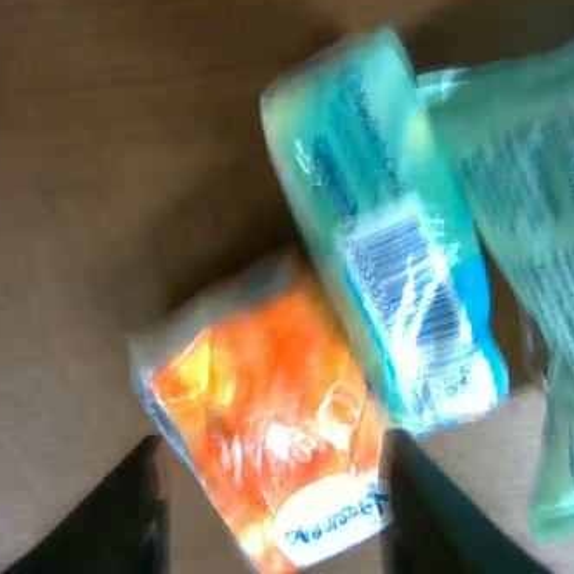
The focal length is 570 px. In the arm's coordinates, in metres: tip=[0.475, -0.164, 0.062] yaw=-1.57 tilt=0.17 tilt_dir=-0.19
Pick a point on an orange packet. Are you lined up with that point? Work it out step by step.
Orange packet: pixel (264, 410)
Going straight down, the gripper lands at: (271, 368)
Gap right in the image ≈ -0.001 m
Gap up in the image ≈ -0.010 m
Image right, in the arm's axes = (cos(yaw), sin(yaw)) = (cos(-1.57), sin(-1.57)) = (0.001, -1.000)
Image up, in the arm's axes = (-sin(yaw), cos(yaw)) = (1.000, 0.001)
Move = gap right × image right + gap up × image up = -0.001 × (0.001, -1.000) + (-0.010) × (1.000, 0.001) = (-0.010, 0.001) m
New position = tip + move = (0.475, -0.164) + (-0.010, 0.001) = (0.465, -0.163) m
Distance to move = √((-0.010)² + 0.001²) = 0.010 m
Lined up (within 0.02 m)? 0.010 < 0.02, so yes
